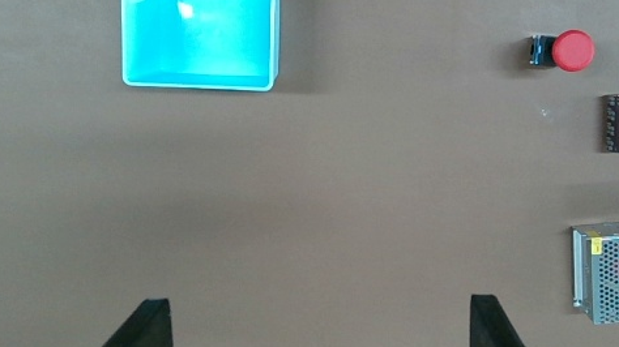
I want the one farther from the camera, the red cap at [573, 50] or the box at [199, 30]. The box
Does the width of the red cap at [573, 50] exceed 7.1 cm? No
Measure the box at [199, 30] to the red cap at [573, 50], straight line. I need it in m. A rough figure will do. 0.38 m
